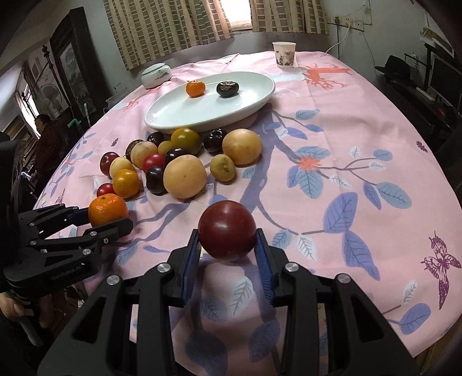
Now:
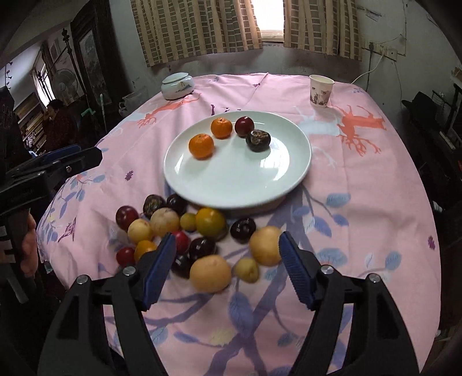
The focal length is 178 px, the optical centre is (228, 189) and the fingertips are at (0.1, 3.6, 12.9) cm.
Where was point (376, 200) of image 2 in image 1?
[346, 110]
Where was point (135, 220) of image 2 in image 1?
[116, 158]
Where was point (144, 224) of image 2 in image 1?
[124, 158]
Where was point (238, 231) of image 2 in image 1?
[211, 139]
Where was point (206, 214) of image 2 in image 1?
[180, 132]
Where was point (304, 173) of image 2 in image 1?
[269, 94]
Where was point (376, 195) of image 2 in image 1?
[346, 108]
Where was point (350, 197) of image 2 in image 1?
[320, 111]
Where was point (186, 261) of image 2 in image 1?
[161, 171]
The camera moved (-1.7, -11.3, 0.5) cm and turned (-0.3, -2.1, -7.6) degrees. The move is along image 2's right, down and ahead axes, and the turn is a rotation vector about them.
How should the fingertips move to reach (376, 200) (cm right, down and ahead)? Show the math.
Same point in image 1: (346, 110)
Lens distortion: too large to triangulate
Estimated depth ≈ 20.3 cm
Right of the camera ≈ 22.6 cm
Down from the camera ≈ 1.7 cm
From the fingertips = (right, down, depth) - fingertips = (22.6, 1.7, 20.3) - (0.1, 3.6, 12.9) = (22.5, -1.9, 7.4) cm
Would the fingertips close on that exact spot? no
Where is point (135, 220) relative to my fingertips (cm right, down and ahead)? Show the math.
Same point in image 1: (116, 158)
Lens distortion: too large to triangulate
Estimated depth ≈ 22.6 cm
Right of the camera ≈ -13.3 cm
Down from the camera ≈ 4.5 cm
From the fingertips = (right, down, depth) - fingertips = (-13.3, 4.5, 22.6) - (0.1, 3.6, 12.9) = (-13.4, 0.9, 9.7) cm
Would the fingertips close on that exact spot? no
